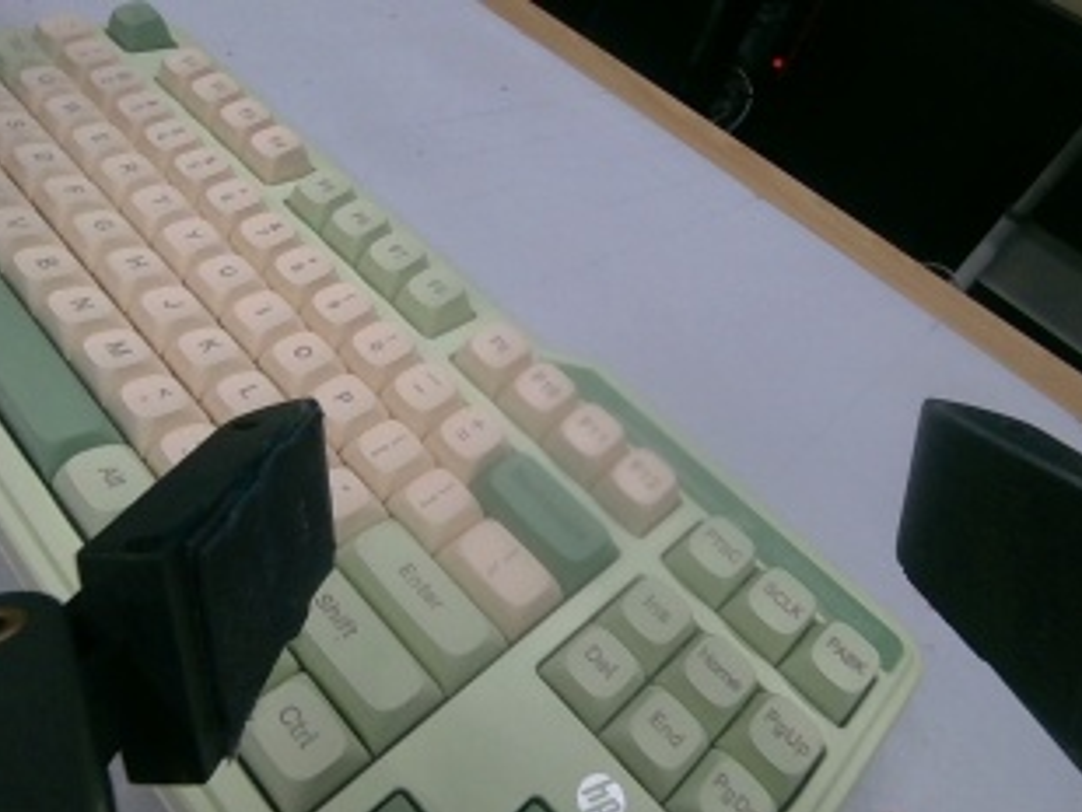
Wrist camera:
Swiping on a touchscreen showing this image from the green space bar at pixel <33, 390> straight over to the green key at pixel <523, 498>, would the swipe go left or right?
right
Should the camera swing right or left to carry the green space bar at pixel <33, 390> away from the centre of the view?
right
